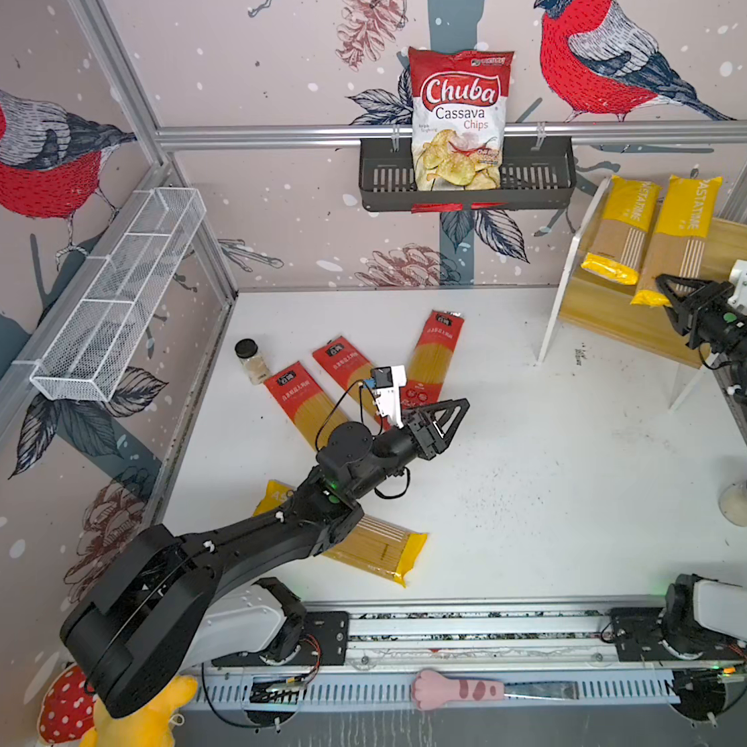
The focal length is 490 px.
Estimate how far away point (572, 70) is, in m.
0.897
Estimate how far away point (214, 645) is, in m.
0.529
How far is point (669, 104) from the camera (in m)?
0.932
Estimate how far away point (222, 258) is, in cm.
120.7
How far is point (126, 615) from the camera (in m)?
0.438
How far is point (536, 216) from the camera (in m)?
1.139
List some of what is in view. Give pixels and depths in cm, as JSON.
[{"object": "black hanging wire basket", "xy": [538, 173], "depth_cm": 95.9}, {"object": "Chuba cassava chips bag", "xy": [459, 98], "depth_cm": 85.5}, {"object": "pink handled scraper tool", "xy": [430, 689], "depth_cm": 68.1}]
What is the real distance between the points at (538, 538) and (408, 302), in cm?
64.7
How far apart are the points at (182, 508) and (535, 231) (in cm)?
94.8
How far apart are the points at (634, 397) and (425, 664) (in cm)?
65.2
